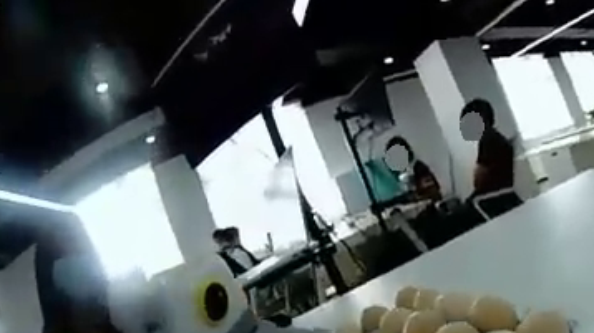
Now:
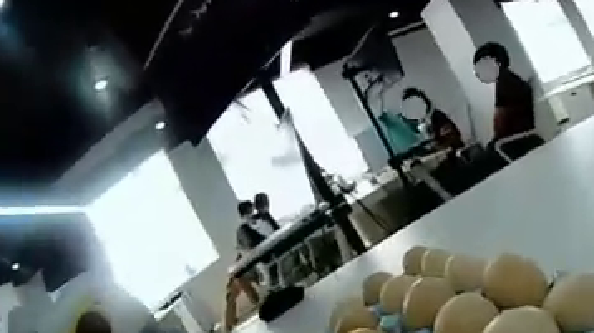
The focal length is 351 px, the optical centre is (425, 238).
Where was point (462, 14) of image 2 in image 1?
[453, 67]
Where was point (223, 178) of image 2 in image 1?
[203, 201]
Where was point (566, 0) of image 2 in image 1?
[556, 60]
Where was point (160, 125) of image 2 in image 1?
[150, 138]
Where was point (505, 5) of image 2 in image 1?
[496, 61]
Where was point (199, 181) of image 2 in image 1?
[180, 200]
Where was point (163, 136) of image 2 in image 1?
[152, 150]
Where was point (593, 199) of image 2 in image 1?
[561, 256]
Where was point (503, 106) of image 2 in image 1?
[484, 164]
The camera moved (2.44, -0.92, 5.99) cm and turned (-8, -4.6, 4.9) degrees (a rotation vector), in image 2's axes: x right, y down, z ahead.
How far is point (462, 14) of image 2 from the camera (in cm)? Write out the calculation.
Same point in image 1: (453, 67)
Lens distortion: too large to triangulate
Estimated depth ≈ 380.6 cm
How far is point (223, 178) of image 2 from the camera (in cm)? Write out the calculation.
Same point in image 1: (203, 201)
Lens distortion: too large to triangulate
Estimated depth ≈ 419.2 cm
